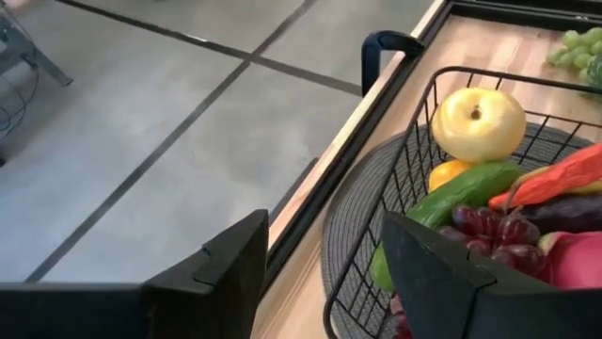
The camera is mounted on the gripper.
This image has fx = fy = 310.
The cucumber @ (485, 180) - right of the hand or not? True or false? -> True
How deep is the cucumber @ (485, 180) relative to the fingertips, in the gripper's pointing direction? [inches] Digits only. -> 5.5
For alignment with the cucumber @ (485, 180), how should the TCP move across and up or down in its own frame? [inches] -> 5.6 to the right, 1.4 down
